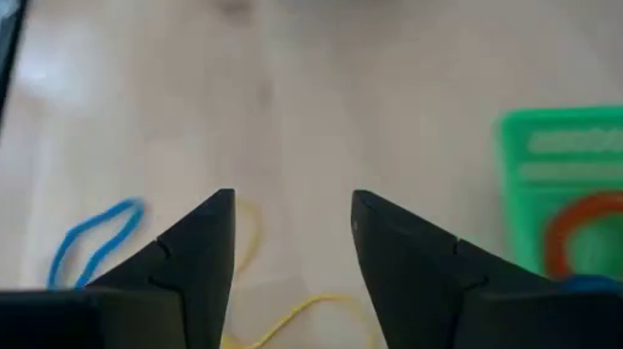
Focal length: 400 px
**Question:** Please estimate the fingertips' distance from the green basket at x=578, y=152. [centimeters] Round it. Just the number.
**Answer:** 15

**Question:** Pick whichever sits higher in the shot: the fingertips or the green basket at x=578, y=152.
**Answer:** the green basket at x=578, y=152

